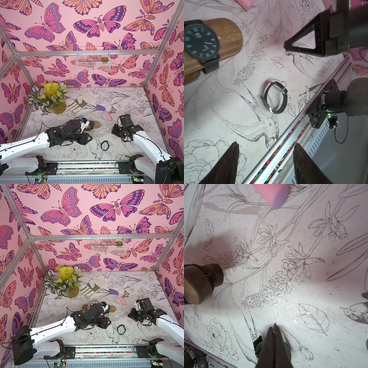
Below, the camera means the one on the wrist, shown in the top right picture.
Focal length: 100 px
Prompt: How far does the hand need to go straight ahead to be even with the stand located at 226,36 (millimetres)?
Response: 99 millimetres

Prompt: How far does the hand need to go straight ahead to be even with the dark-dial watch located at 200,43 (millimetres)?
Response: 71 millimetres

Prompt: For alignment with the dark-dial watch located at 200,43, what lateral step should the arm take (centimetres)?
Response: 7.9 centimetres left

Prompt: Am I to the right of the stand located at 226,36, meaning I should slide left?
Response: yes

